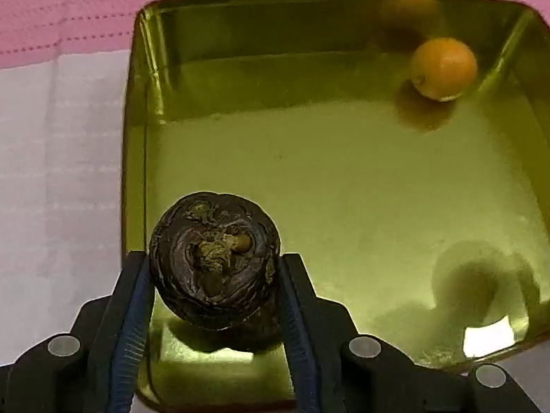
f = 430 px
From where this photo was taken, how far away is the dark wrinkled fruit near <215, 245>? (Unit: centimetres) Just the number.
11.1

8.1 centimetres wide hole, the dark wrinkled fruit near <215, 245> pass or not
yes

